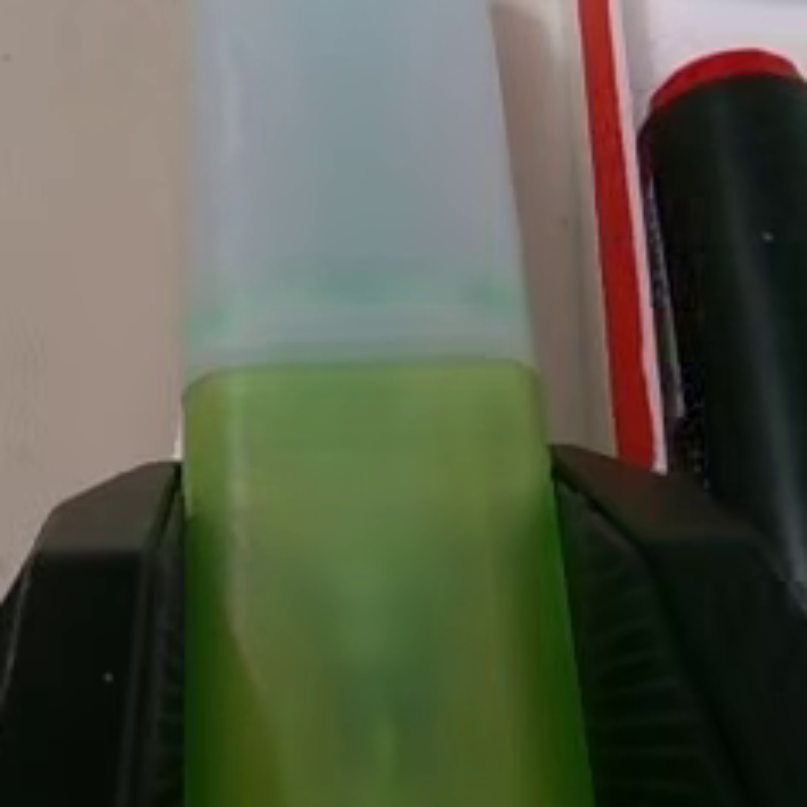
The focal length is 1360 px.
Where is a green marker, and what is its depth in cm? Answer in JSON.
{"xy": [384, 740], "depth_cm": 8.0}
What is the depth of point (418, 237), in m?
0.097
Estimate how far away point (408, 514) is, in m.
0.086
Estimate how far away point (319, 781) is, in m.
0.080
